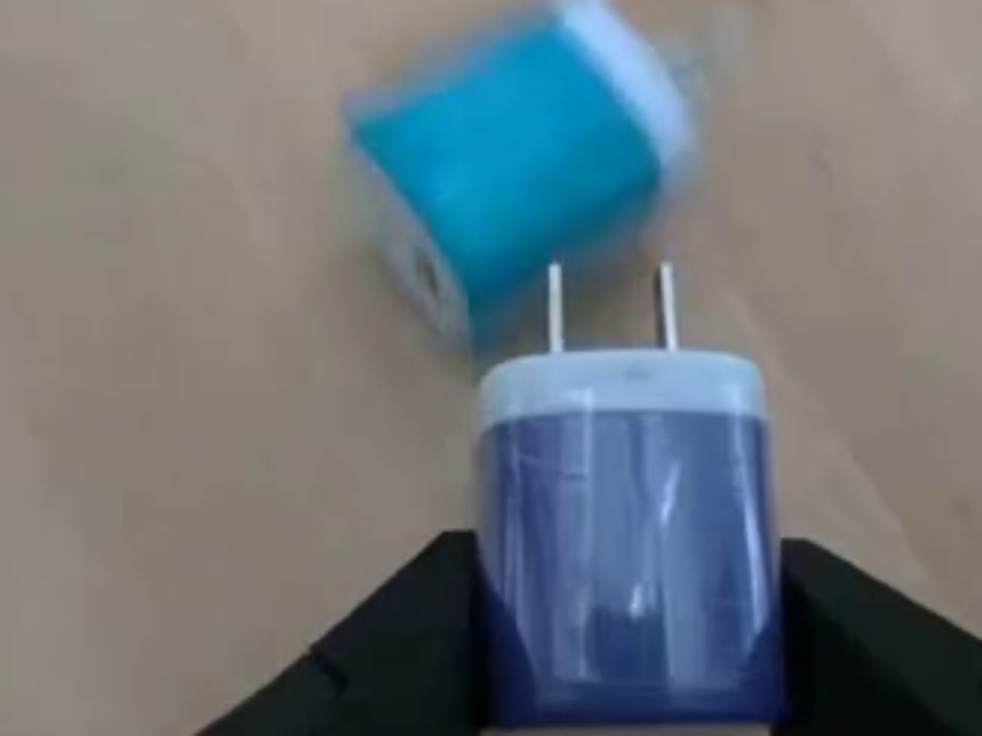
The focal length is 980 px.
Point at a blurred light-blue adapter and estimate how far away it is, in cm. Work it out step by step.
Location: (518, 154)
Opposite edges: (462, 45), (581, 260)
Apparent span = sqrt((581 - 462)^2 + (260 - 45)^2) = 246 px
Actual span ≈ 2.7 cm
Distance from the camera = focal length * actual span / apparent span = 980 * 2.7 / 246 = 10.8 cm
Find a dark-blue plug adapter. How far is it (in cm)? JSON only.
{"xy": [629, 566], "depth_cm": 8.1}
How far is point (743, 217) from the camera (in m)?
0.14
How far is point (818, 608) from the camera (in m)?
0.09
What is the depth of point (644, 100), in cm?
10.5
